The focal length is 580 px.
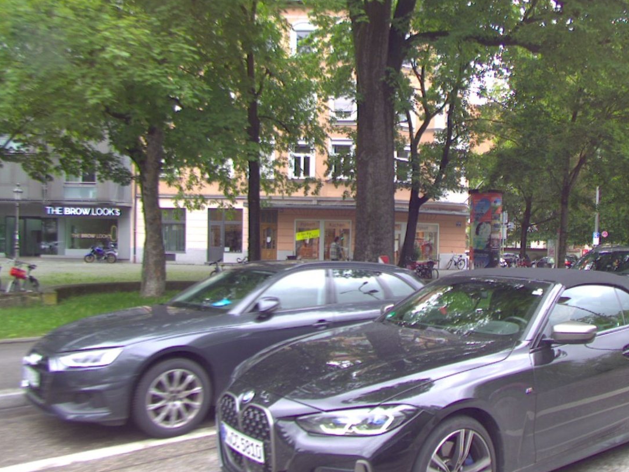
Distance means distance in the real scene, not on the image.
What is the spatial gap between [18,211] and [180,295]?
116 ft

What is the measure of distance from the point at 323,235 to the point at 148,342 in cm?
3052

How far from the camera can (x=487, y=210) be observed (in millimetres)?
24496

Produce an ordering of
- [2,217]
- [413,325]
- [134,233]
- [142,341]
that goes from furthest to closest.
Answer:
[2,217], [134,233], [142,341], [413,325]

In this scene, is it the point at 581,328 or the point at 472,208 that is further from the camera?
the point at 472,208

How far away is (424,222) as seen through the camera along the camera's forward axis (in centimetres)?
3665

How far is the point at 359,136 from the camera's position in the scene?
1421 centimetres

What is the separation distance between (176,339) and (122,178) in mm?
12815

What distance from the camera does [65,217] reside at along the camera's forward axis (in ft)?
123

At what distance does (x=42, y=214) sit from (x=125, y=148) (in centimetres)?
2707

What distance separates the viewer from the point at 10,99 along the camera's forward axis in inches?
360

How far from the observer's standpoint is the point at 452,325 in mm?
5267

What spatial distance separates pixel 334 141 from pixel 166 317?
30866mm

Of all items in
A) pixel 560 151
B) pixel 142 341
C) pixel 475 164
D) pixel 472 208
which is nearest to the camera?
pixel 142 341

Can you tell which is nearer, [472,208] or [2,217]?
[472,208]

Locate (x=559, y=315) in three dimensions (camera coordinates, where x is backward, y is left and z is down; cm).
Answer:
(-432, -190, 59)

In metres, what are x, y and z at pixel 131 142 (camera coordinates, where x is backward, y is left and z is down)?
(-12.66, 3.81, -1.88)

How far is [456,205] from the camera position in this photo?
122ft

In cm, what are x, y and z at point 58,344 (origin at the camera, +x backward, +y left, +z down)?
(-500, 211, 88)

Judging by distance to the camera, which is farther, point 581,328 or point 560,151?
point 560,151

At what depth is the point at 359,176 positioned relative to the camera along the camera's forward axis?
14149 mm

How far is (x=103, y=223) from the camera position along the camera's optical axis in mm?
42601

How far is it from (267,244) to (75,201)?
12193mm
